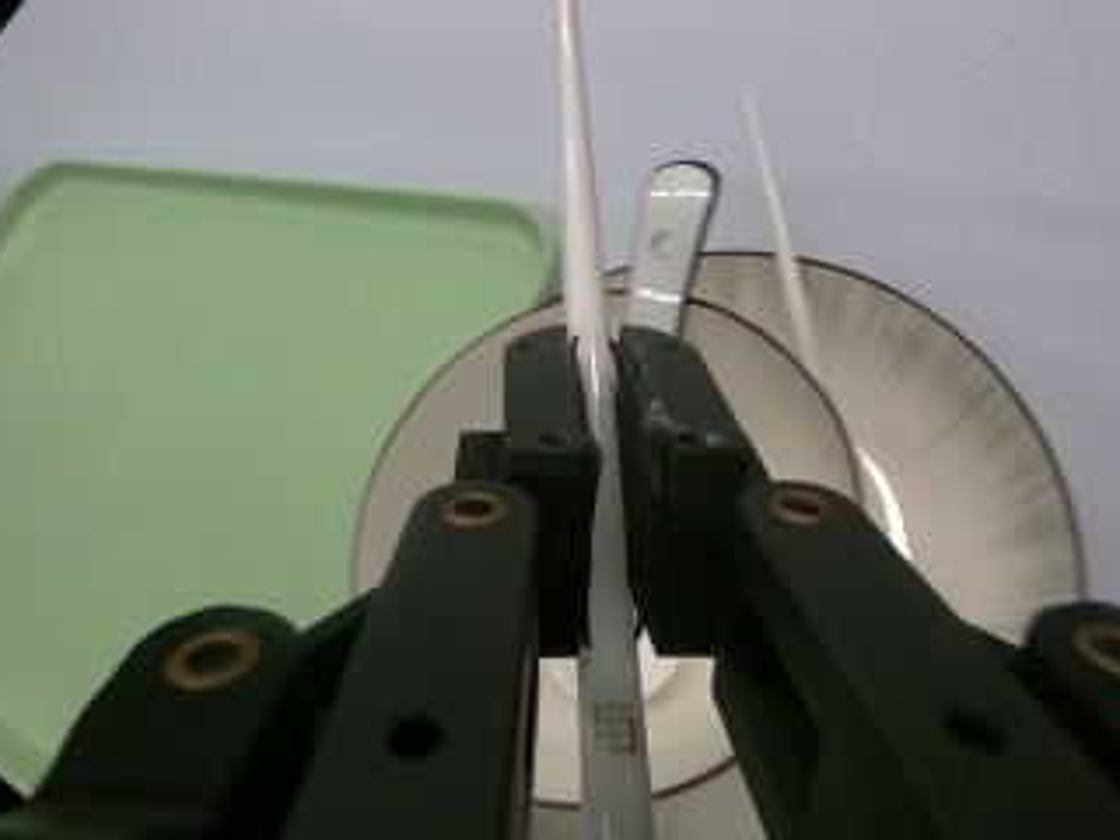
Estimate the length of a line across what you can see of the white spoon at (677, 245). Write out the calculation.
Real span: about 1.5 cm
Opposite edges: (638, 236), (699, 251)
Span in pixels = sqrt((699 - 638)^2 + (251 - 236)^2) = 63 px
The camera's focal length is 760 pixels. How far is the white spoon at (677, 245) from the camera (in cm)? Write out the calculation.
Depth = focal length * real span / span in pixels = 760 * 1.5 / 63 = 18.1 cm
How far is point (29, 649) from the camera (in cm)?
31.1
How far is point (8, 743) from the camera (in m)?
0.286
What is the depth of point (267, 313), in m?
0.338
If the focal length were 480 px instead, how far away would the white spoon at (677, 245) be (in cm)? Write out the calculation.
Depth = focal length * real span / span in pixels = 480 * 1.5 / 63 = 11.4 cm
